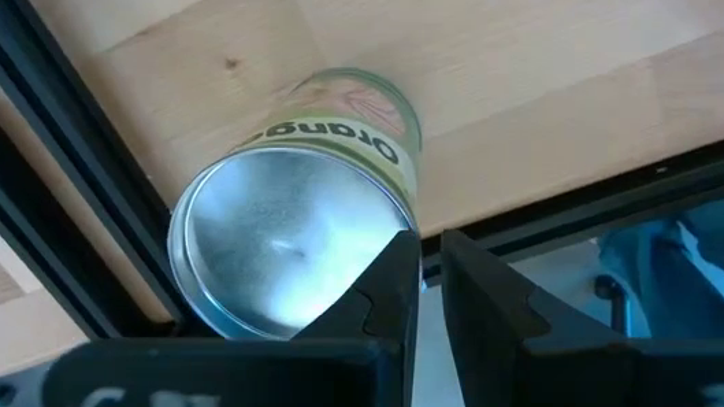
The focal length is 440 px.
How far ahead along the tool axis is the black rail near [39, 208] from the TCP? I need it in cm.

10.5 cm.

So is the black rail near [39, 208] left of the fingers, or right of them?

Left.

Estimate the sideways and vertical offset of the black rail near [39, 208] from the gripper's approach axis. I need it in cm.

18.4 cm to the left and 3.8 cm down.

